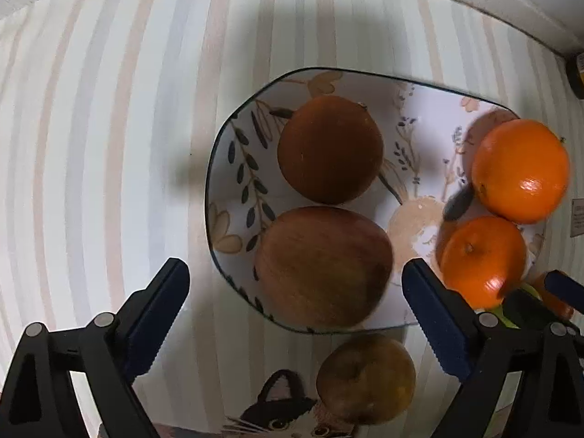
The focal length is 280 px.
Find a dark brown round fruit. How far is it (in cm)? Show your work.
Location: (332, 149)
Edge pixels: (310, 199), (351, 101)
Span in the image = √((351 - 310)² + (199 - 101)²) = 106 px
True span ≈ 5.2 cm
Depth = focal length · true span / span in the image = 280 · 5.2 / 106 = 13.7 cm
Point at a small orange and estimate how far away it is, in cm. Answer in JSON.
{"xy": [484, 259], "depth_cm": 13.3}
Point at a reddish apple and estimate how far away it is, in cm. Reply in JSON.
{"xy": [322, 266], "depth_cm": 10.9}
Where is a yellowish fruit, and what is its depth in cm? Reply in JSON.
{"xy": [366, 379], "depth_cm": 12.6}
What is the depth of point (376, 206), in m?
0.18
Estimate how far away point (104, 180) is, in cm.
16.3
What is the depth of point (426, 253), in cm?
18.1
